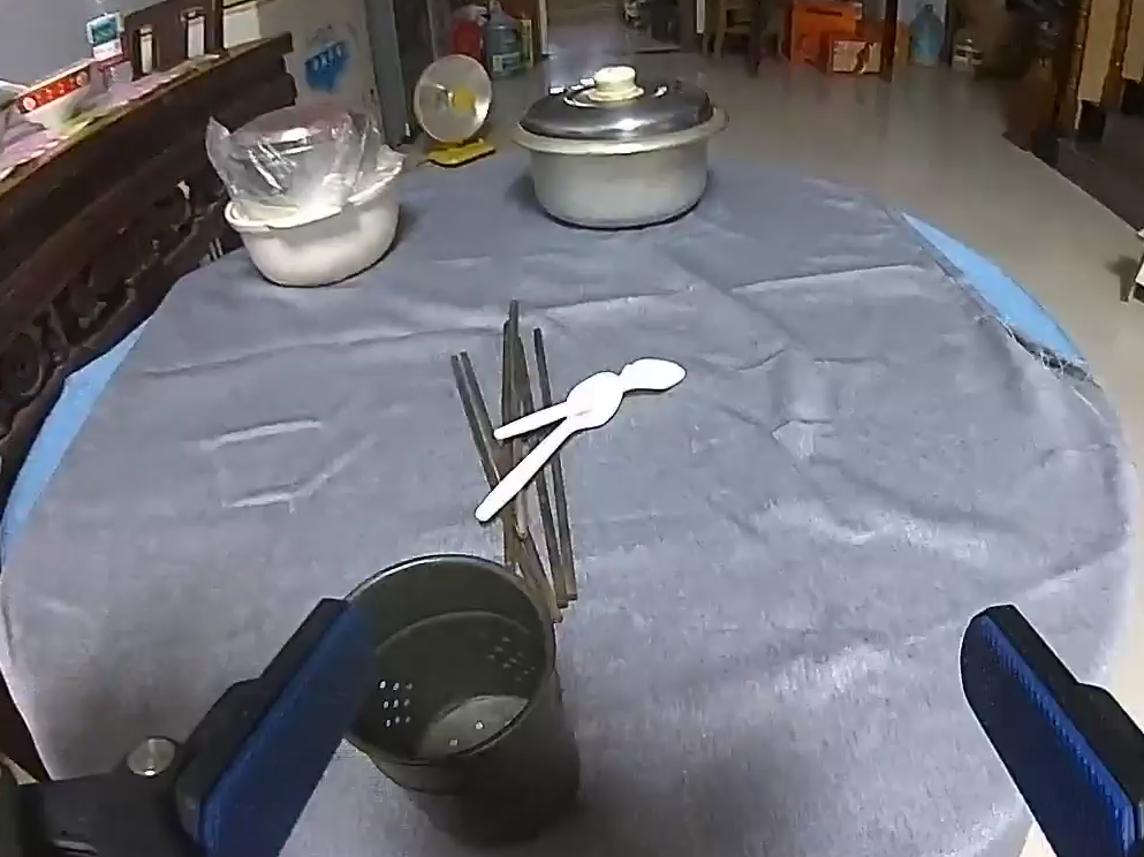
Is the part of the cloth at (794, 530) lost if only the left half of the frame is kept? yes
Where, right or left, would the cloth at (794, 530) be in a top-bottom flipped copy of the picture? right
